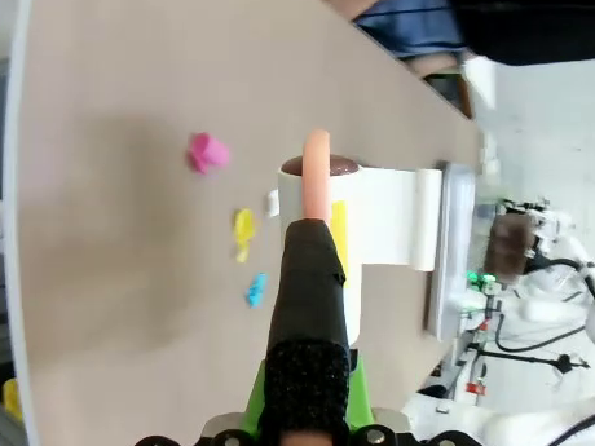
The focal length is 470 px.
Q1. Which is the far one, the spot at (468, 160) or the spot at (452, 372)?
A1. The spot at (452, 372).

Q2. Which is the far one, the spot at (16, 53) or the spot at (499, 270)?
A2. The spot at (499, 270).

Q3. Which is the far one, the spot at (115, 340) or the spot at (13, 402)?
A3. The spot at (13, 402).

Q4. How much distance separates the camera from the spot at (428, 31)? Round it.
A4. ~0.73 meters.

Q5. Any idea how far the spot at (16, 53) is from the spot at (499, 270)? Round it.
A5. ~1.07 meters.

Q6. How far off is the spot at (13, 402) from the spot at (428, 31)? Round it.
A6. ~1.01 meters.

Q7. what is distance between the spot at (115, 340) and the spot at (452, 372)
Round it.
A7. ~2.38 meters.

